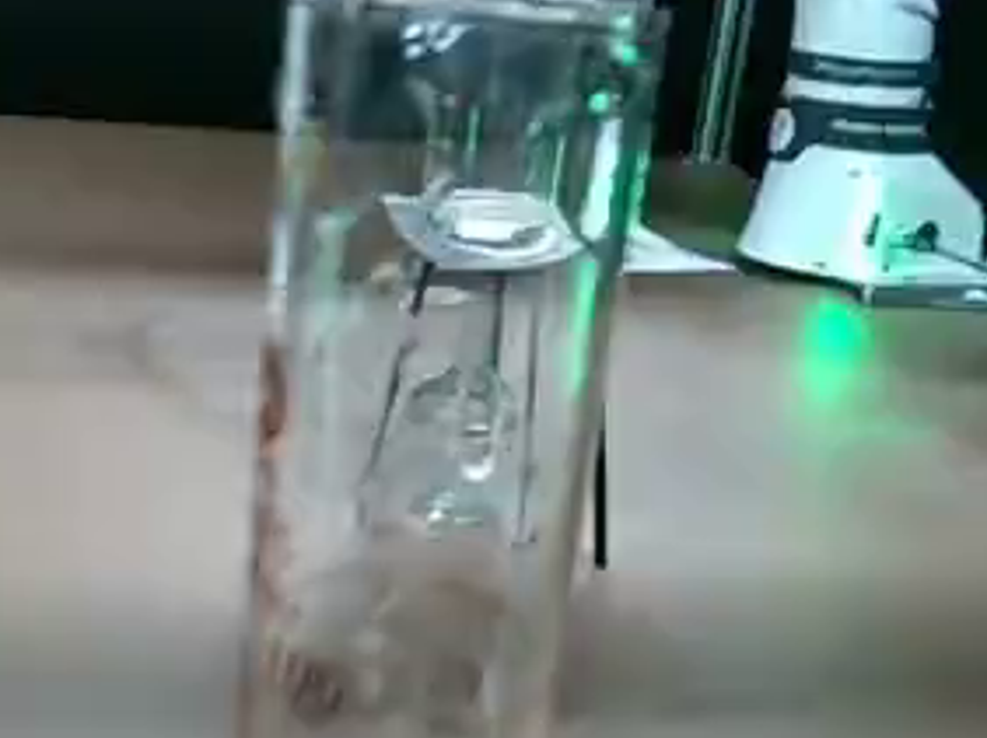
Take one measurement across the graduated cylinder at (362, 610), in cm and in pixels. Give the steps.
Real size ~ 3.6 cm
Edge pixels: (250, 603), (564, 625)
Size in the image = sqrt((564 - 250)**2 + (625 - 603)**2) = 315 px
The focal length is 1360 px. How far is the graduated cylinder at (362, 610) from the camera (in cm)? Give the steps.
Depth = focal length * real size / size in the image = 1360 * 3.6 / 315 = 15.5 cm
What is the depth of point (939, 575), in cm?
59.1
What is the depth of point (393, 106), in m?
0.130
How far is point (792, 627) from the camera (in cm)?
53.3
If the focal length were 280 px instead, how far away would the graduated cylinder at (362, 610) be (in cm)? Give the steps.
Depth = focal length * real size / size in the image = 280 * 3.6 / 315 = 3.2 cm
